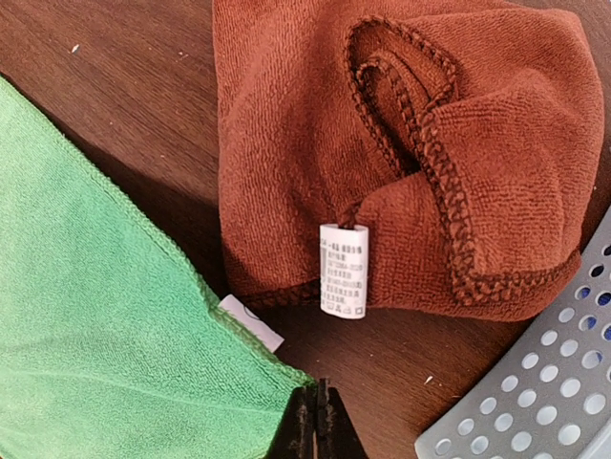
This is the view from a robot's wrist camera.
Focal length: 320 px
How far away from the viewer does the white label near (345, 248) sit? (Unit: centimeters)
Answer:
8.2 centimeters
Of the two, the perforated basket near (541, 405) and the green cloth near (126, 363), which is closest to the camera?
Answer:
the perforated basket
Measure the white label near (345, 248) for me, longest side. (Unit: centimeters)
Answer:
2.4 centimeters
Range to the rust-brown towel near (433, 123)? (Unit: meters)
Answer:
0.080 meters
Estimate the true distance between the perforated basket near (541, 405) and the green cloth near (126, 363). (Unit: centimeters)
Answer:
19.5 centimeters
